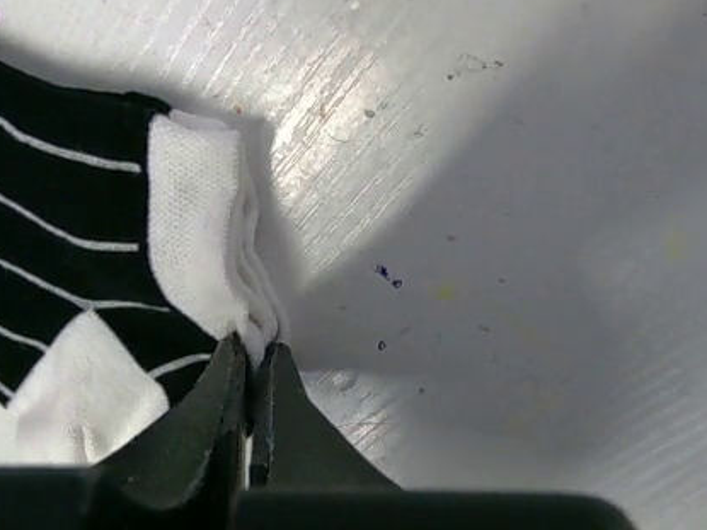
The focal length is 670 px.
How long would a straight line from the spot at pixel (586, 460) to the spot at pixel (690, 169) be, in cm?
6.3 cm
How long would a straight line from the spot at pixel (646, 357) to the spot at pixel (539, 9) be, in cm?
6.8 cm
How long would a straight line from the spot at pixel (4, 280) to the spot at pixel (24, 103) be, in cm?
4.5 cm
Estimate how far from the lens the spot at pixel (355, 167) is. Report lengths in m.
0.133 m
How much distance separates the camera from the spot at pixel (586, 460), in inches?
5.6 in
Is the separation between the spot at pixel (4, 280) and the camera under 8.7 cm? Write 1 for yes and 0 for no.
0
